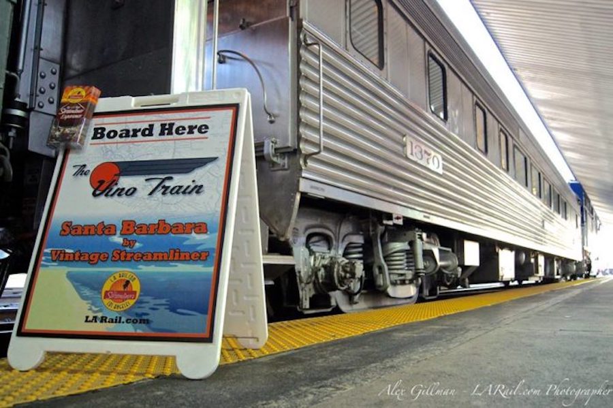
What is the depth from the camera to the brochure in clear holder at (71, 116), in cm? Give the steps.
Edge pixels: (83, 85), (62, 147)
Real size across the line of sight ~ 27.3 cm
Size in pixels = sqrt((83 - 62)**2 + (147 - 85)**2) = 65 px
Focal length ~ 500 px
Distance = focal length * real size / size in pixels = 500 * 27.3 / 65 = 210.0 cm
